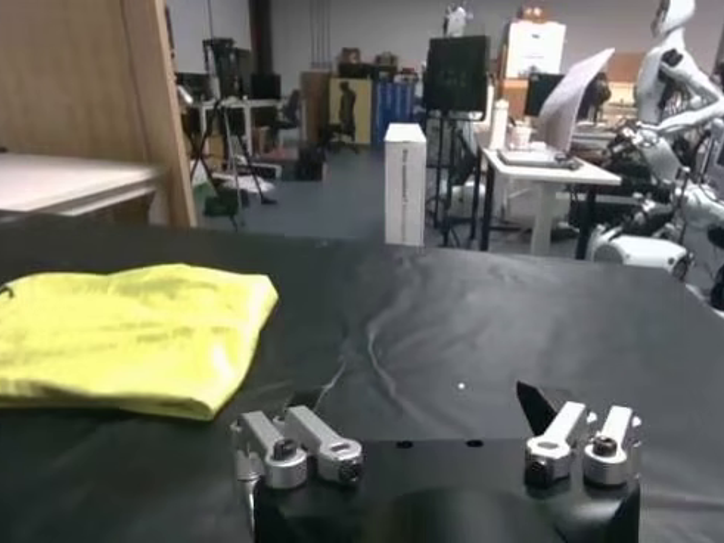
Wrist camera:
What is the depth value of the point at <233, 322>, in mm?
458 millimeters.
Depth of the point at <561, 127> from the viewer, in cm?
239.6 centimeters.
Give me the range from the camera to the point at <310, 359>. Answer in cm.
46.9 centimeters.
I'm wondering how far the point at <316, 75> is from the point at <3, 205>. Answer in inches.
253.9 inches.
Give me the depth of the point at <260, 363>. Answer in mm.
463 millimeters.
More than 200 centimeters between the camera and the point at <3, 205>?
No.
